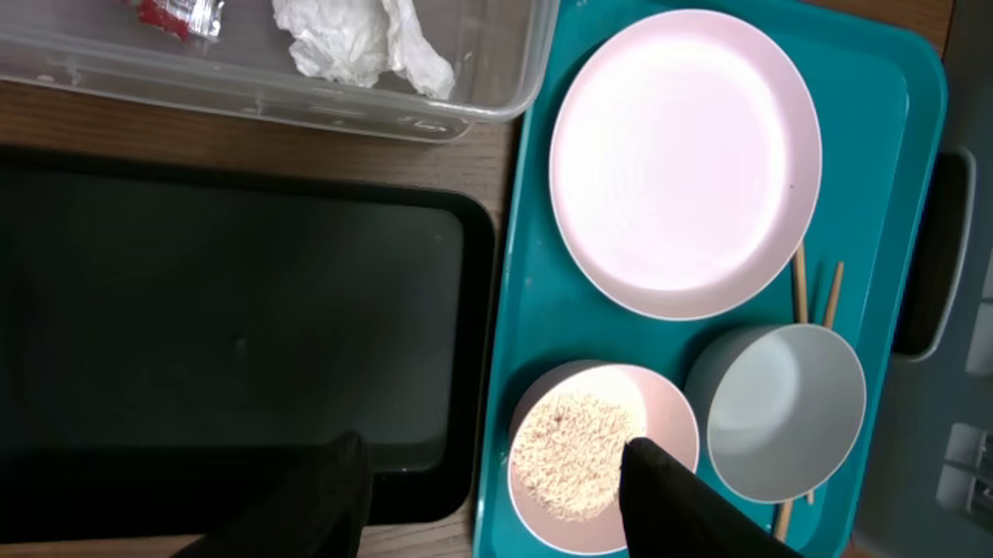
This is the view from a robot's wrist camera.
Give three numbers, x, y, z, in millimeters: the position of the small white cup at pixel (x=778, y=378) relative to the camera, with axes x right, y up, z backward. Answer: [200, -71, -359]
